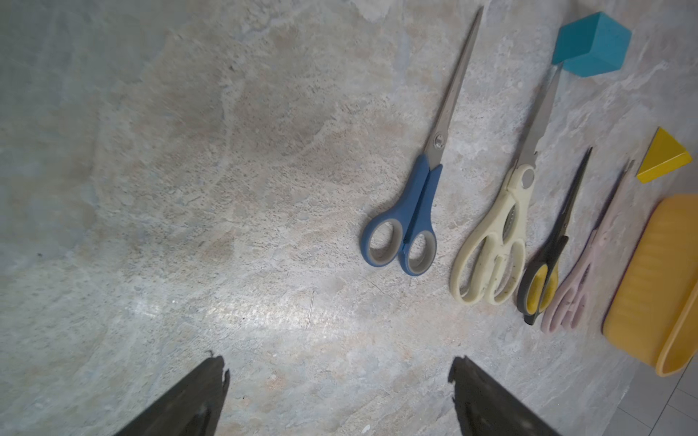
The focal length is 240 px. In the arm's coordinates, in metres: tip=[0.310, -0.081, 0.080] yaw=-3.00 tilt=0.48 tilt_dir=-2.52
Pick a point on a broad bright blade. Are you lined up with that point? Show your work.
Broad bright blade: at (527, 156)
Going straight down, the gripper lands at: (295, 285)
Offset right in the image ≈ 0.195 m
Offset up in the image ≈ 0.074 m
Image right, in the arm's axes = (cos(yaw), sin(yaw)) = (cos(-3.00), sin(-3.00)) = (-0.990, -0.141)
Image up, in the arm's axes = (-sin(yaw), cos(yaw)) = (0.141, -0.990)
Move = offset right × image right + offset up × image up = 0.195 × (-0.990, -0.141) + 0.074 × (0.141, -0.990) = (-0.183, -0.101) m
Goal = tip + move = (0.310, -0.081) + (-0.183, -0.101) = (0.127, -0.182) m
Distance to move = √((-0.183)² + (-0.101)²) = 0.209 m
Lined up (within 0.02 m)? 0.209 ≥ 0.02, so no
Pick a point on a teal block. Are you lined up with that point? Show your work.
Teal block: at (592, 44)
Going straight down, the gripper lands at: (295, 285)
Offset right in the image ≈ 0.215 m
Offset up in the image ≈ 0.146 m
Image right, in the arm's axes = (cos(yaw), sin(yaw)) = (cos(-3.00), sin(-3.00)) = (-0.990, -0.141)
Image up, in the arm's axes = (-sin(yaw), cos(yaw)) = (0.141, -0.990)
Move = offset right × image right + offset up × image up = 0.215 × (-0.990, -0.141) + 0.146 × (0.141, -0.990) = (-0.192, -0.175) m
Goal = tip + move = (0.310, -0.081) + (-0.192, -0.175) = (0.118, -0.256) m
Distance to move = √((-0.192)² + (-0.175)²) = 0.260 m
Lined up (within 0.02 m)? 0.260 ≥ 0.02, so no
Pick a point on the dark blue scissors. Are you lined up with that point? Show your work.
Dark blue scissors: at (408, 215)
Going straight down, the gripper lands at: (295, 285)
Offset right in the image ≈ 0.078 m
Offset up in the image ≈ 0.038 m
Image right, in the arm's axes = (cos(yaw), sin(yaw)) = (cos(-3.00), sin(-3.00)) = (-0.990, -0.141)
Image up, in the arm's axes = (-sin(yaw), cos(yaw)) = (0.141, -0.990)
Move = offset right × image right + offset up × image up = 0.078 × (-0.990, -0.141) + 0.038 × (0.141, -0.990) = (-0.072, -0.049) m
Goal = tip + move = (0.310, -0.081) + (-0.072, -0.049) = (0.238, -0.130) m
Distance to move = √((-0.072)² + (-0.049)²) = 0.087 m
Lined up (within 0.02 m)? 0.087 ≥ 0.02, so no
